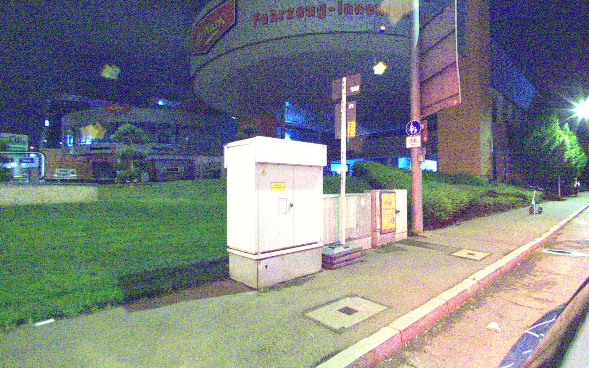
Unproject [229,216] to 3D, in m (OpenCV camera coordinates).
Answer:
(-0.87, 0.49, 4.33)

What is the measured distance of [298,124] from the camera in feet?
170

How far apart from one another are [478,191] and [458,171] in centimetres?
1171

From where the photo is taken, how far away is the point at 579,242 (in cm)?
746

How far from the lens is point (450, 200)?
386 inches

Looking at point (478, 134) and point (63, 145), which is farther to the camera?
point (63, 145)

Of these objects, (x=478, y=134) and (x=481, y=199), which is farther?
(x=478, y=134)

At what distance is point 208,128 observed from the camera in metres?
52.0

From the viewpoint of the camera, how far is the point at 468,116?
24.5 m

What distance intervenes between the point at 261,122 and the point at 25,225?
41149 millimetres

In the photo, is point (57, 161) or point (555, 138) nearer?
point (555, 138)

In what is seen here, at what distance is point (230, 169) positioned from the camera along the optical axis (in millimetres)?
4327

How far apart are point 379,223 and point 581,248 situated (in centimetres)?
468

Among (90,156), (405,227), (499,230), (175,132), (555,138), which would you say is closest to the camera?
(405,227)

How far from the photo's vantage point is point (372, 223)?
6.50 m

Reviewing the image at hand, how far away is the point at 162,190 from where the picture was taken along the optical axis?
1082 cm

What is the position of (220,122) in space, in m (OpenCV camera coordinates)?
(-12.30, -9.79, 53.44)

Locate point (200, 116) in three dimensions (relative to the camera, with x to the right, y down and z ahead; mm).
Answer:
(-15083, -10379, 51100)

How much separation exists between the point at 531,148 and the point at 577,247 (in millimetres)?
27339

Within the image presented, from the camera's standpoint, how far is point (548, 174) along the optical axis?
28947 millimetres

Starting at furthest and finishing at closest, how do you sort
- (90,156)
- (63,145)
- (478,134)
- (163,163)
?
(163,163) > (90,156) > (63,145) > (478,134)

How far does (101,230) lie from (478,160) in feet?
85.6

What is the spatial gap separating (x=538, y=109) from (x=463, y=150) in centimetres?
1179
